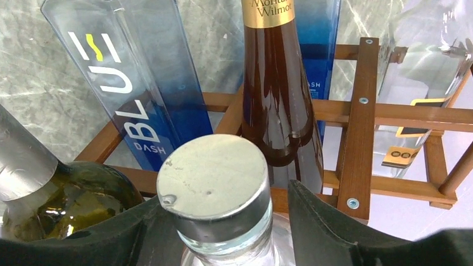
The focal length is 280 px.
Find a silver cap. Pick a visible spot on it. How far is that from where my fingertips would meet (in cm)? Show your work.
Where the fingertips would meet: at (238, 185), depth ≈ 14.9 cm
Silver cap: at (213, 183), depth ≈ 7.9 cm
Forward = object depth - fingertip depth = 7.9 - 14.9 = -7.0 cm
Right of the fingertips ≈ -0.5 cm
Down from the fingertips ≈ -0.9 cm
Distance = √(forward² + right² + down²) = √((-7.0)² + (-0.5)² + (-0.9)²) = 7.1 cm
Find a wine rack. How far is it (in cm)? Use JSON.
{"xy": [354, 115], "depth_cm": 22.5}
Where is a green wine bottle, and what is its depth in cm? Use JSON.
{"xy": [59, 196], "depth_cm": 13.9}
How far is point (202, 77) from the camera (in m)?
0.32
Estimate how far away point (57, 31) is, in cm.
16.6
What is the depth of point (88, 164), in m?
0.17
